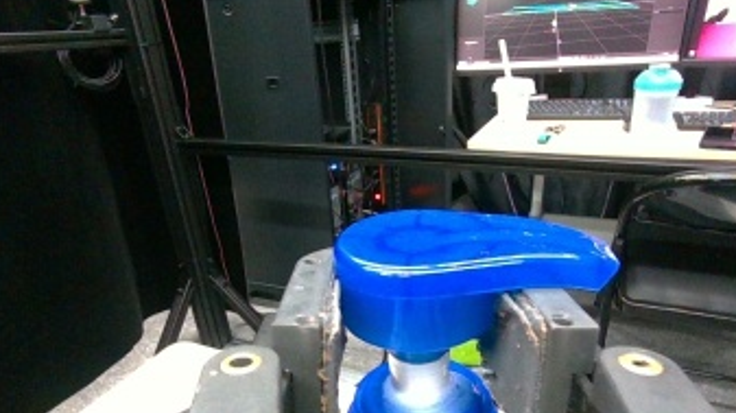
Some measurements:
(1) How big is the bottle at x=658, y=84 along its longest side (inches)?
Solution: Approximately 5.5 in.
